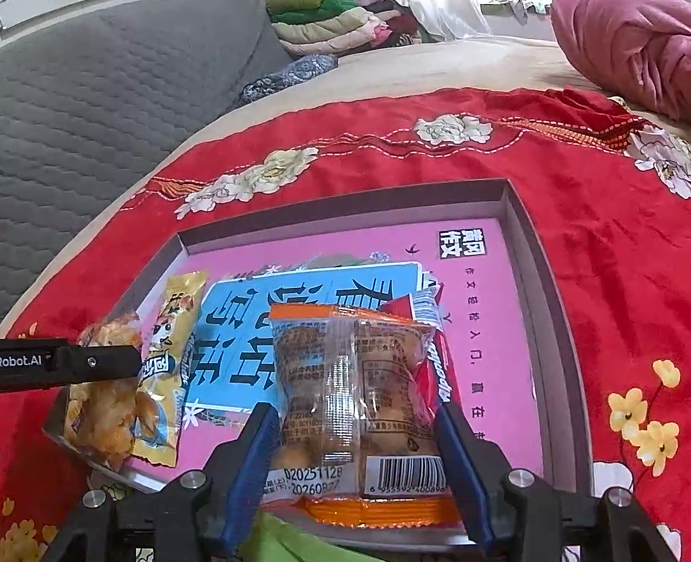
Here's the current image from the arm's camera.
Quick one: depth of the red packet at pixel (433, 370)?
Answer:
13.5 cm
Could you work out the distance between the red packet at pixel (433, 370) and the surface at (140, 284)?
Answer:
25.9 cm
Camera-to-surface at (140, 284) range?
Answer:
27.3 cm
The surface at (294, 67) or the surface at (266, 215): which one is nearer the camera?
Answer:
The surface at (266, 215)
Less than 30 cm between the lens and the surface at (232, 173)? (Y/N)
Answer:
N
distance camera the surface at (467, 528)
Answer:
6.8 cm
